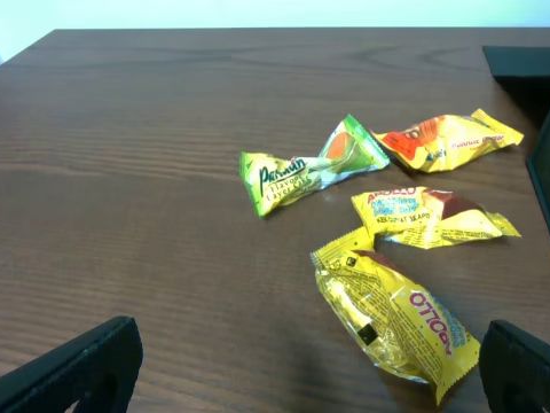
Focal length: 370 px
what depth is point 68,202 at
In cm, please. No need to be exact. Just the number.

35

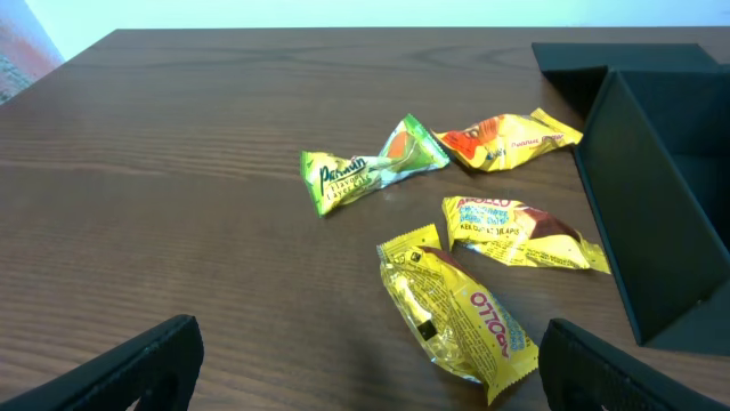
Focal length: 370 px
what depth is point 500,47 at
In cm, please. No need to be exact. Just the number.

49

